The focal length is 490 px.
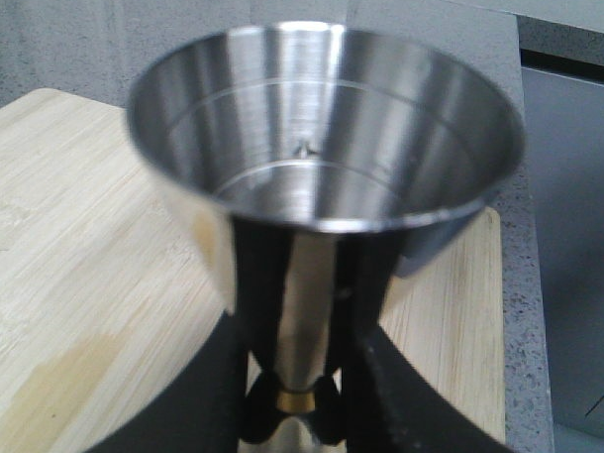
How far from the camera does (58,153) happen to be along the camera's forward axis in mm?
251

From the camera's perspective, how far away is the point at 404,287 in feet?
0.23

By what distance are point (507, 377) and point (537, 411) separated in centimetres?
1.7

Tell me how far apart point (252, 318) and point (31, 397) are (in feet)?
0.39

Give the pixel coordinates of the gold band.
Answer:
[299, 396]

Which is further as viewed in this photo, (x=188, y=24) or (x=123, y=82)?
(x=188, y=24)

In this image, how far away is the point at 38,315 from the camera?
178 millimetres

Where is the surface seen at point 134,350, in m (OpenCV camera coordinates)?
(-0.058, 0.043, 0.173)

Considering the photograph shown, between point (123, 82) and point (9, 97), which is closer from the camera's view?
point (9, 97)

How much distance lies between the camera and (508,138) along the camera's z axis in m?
0.07

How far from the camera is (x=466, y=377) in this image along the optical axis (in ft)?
0.61

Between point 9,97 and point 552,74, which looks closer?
point 9,97

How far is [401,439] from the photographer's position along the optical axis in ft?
0.22

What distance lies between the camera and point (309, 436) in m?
0.15

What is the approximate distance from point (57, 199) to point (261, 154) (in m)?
0.15

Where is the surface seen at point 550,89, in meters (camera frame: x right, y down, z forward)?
(0.299, -0.165, 0.589)

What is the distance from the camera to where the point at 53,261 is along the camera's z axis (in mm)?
198

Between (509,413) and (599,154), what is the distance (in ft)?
1.74
